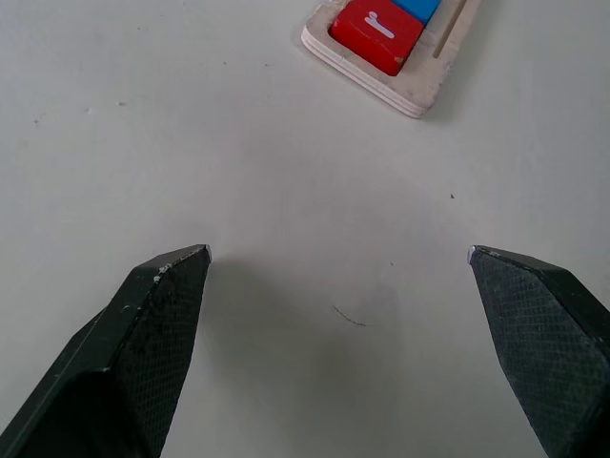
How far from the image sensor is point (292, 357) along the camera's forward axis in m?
0.105

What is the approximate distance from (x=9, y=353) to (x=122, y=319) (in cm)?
5.4

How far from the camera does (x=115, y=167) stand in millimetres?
113

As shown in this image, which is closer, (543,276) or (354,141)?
(543,276)

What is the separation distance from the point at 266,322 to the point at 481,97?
0.430 ft

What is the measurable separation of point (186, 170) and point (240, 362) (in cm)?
6.0

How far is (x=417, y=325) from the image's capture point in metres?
0.118

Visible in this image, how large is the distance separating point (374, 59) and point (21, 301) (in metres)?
0.139

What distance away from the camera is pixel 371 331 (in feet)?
0.373

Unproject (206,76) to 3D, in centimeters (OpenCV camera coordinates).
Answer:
(-3.5, -5.4, 13.0)

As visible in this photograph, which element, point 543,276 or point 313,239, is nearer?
point 543,276

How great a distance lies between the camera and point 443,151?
14.8cm

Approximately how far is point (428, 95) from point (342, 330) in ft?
0.316

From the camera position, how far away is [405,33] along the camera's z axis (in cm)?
14.6

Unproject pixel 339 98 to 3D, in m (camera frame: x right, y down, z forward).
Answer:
(0.013, -0.050, 0.143)

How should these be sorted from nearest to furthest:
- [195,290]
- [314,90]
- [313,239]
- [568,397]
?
[568,397]
[195,290]
[313,239]
[314,90]

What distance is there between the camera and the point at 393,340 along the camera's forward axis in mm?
114

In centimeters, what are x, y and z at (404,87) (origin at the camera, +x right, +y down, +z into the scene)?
(3.8, -5.5, 14.3)

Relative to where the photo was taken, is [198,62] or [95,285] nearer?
[95,285]

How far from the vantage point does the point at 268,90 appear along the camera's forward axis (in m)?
0.136

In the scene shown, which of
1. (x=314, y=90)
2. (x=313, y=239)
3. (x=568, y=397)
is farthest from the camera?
(x=314, y=90)

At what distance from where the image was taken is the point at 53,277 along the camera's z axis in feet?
0.325

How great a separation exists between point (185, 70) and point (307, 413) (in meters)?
0.116
